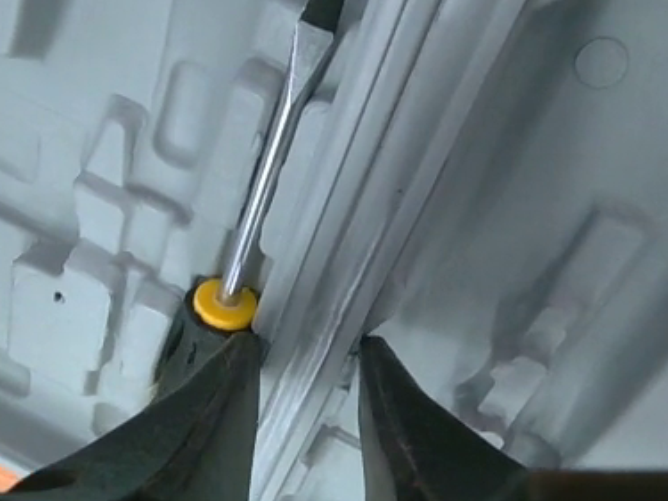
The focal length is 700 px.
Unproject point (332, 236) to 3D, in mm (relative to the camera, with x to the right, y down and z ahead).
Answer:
(0, -3, 133)

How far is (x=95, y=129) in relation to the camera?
155mm

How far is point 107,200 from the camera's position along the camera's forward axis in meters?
0.159

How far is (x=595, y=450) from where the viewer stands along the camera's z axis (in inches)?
5.83

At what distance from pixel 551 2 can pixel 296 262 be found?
66 millimetres

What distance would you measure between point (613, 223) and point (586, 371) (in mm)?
34

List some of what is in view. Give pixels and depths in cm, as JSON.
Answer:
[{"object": "yellow-and-black screwdriver", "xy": [275, 143], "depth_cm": 13.5}]

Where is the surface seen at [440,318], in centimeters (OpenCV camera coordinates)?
(2.4, 1.5, 15.3)

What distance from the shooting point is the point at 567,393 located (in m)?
0.150

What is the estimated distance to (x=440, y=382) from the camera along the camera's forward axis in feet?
0.523

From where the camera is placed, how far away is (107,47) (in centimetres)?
14.4

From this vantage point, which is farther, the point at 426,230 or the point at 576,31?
the point at 426,230

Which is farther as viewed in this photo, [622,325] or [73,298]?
[73,298]

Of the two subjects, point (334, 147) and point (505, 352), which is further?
point (505, 352)

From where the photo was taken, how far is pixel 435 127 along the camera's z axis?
0.399 ft

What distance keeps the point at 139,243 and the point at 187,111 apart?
0.119ft

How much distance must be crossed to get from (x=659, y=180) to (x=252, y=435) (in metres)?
0.092

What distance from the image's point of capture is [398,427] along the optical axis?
0.307 feet
